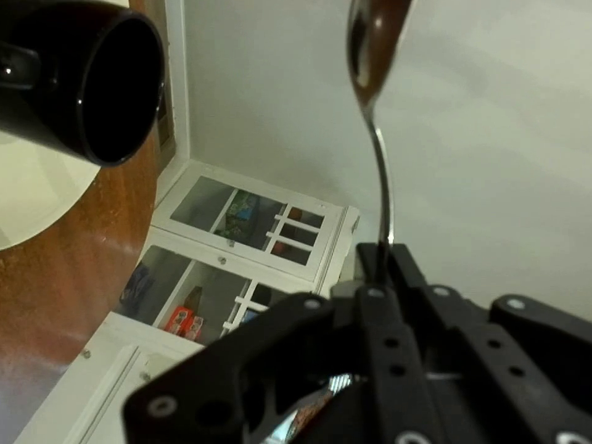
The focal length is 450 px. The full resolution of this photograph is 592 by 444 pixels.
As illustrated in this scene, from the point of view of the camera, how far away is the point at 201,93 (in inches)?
85.81

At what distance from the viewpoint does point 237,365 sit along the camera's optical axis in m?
0.10

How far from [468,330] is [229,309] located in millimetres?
2036

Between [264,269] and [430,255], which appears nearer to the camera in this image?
[264,269]

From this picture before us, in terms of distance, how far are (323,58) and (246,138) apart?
0.63 metres

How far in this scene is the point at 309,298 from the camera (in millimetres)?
120

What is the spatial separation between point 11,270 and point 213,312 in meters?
1.78

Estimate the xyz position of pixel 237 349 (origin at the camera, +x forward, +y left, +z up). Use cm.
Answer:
(10.1, 1.3, -2.8)

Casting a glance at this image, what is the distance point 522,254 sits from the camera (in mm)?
2287

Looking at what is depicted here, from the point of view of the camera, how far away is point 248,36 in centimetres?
187.4

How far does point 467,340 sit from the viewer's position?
0.10m

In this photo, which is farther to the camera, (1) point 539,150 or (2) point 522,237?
(2) point 522,237

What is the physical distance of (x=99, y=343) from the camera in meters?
1.83

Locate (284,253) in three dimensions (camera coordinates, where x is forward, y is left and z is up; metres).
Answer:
(2.222, 0.056, -0.156)

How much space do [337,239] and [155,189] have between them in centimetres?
176.3

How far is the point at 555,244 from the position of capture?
216.5 centimetres

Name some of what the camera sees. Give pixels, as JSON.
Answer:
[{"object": "metal spoon", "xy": [374, 56]}]

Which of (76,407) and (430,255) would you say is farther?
(430,255)
